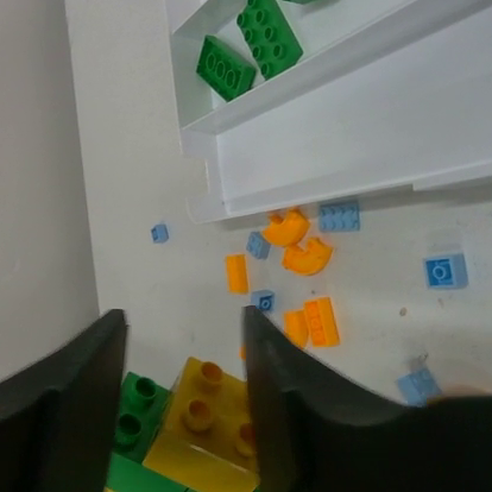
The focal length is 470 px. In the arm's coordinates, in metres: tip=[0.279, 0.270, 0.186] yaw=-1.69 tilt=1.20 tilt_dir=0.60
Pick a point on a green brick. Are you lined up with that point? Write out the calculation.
Green brick: at (267, 35)
Spot straight below the gripper: (468, 275)
Offset right in the image ≈ -0.130 m
Offset up in the image ≈ 0.152 m
Image right, in the arm's axes = (cos(yaw), sin(yaw)) = (cos(-1.69), sin(-1.69)) = (-0.119, -0.993)
Image up, in the arm's axes = (-sin(yaw), cos(yaw)) = (0.993, -0.119)
Move = offset right × image right + offset up × image up = -0.130 × (-0.119, -0.993) + 0.152 × (0.993, -0.119) = (0.166, 0.111) m
Target = tip + move = (0.279, 0.270) + (0.166, 0.111) = (0.445, 0.381) m
Distance to move = √(0.166² + 0.111²) = 0.200 m
Lined up (within 0.02 m)? 0.200 ≥ 0.02, so no
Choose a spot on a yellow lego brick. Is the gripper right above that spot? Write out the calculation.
Yellow lego brick: at (202, 448)
Spot straight below the gripper: (468, 275)
Offset right in the image ≈ 0.020 m (measured parallel to the ground, though from here the point appears left of the landing spot)
Offset up in the image ≈ -0.033 m
Image right, in the arm's axes = (cos(yaw), sin(yaw)) = (cos(-1.69), sin(-1.69)) = (-0.119, -0.993)
Image up, in the arm's axes = (-sin(yaw), cos(yaw)) = (0.993, -0.119)
Move = offset right × image right + offset up × image up = 0.020 × (-0.119, -0.993) + (-0.033) × (0.993, -0.119) = (-0.035, -0.016) m
Target = tip + move = (0.279, 0.270) + (-0.035, -0.016) = (0.244, 0.254) m
Distance to move = √((-0.035)² + (-0.016)²) = 0.038 m
Lined up (within 0.02 m)? 0.038 ≥ 0.02, so no
